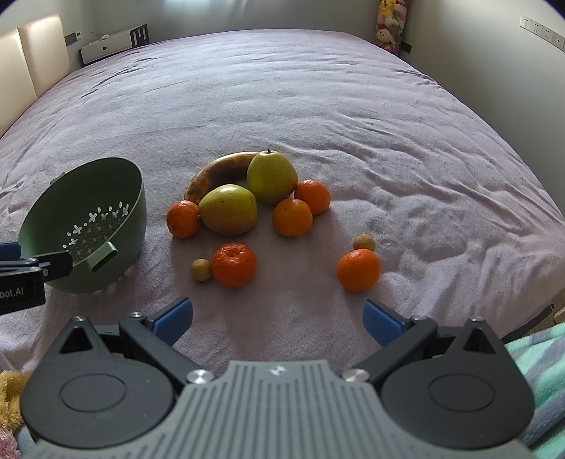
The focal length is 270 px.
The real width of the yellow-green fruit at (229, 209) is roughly 7 cm.
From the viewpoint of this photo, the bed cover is 51 cm away.
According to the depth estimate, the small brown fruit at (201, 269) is 27 cm from the camera.
